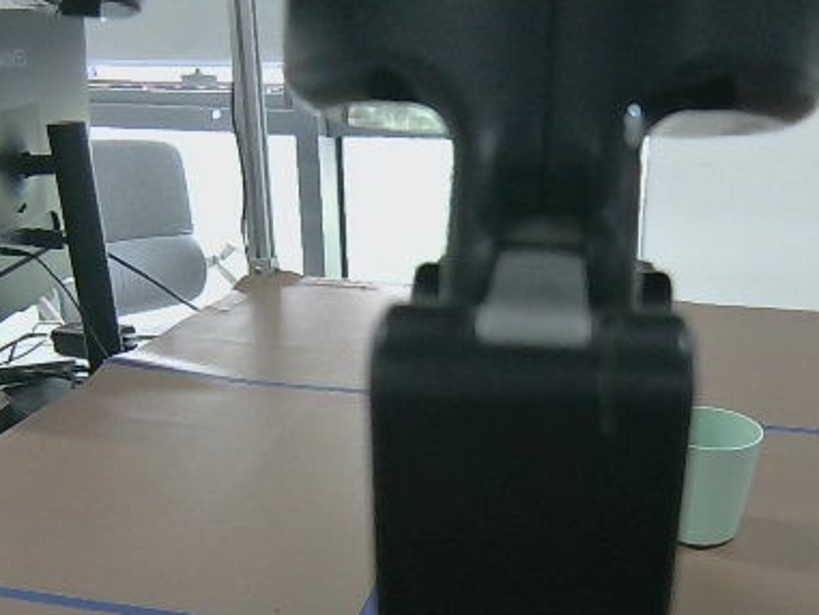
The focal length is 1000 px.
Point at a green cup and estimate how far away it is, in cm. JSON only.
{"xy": [725, 437], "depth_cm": 74.6}
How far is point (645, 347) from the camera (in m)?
0.104
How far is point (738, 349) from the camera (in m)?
1.130
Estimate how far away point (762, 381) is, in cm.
104.0
